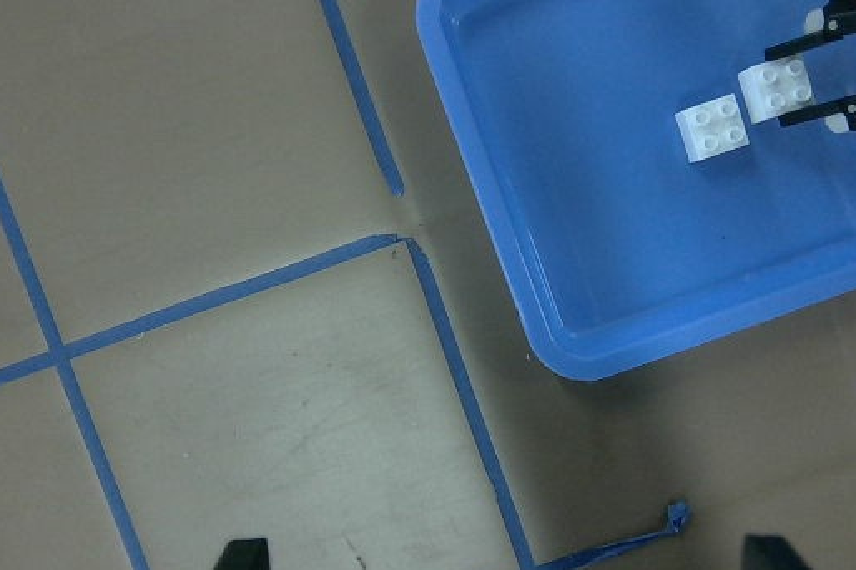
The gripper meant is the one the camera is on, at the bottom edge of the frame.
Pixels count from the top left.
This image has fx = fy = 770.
To line the gripper up with the block at column 713, row 125, it needs to move 14.5 centimeters to the right.
The fingertips would come level with the block at column 713, row 125 after a forward move of 32.1 centimeters.
